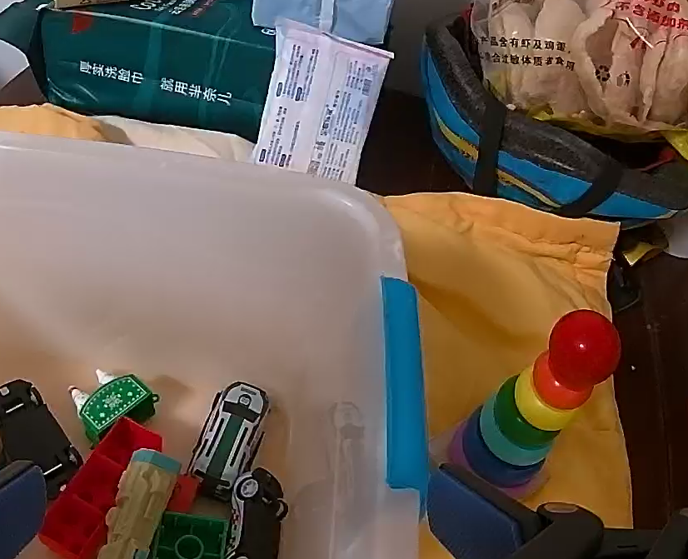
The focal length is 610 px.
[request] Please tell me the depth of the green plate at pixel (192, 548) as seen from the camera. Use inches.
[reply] 9.7
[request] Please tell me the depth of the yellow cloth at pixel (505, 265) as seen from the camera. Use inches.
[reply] 16.0
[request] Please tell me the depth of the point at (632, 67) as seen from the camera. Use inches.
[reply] 14.8
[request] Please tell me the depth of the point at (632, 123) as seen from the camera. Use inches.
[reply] 15.8
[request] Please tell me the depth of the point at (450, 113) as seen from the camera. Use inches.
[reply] 17.4
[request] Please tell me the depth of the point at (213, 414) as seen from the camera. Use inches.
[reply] 11.6
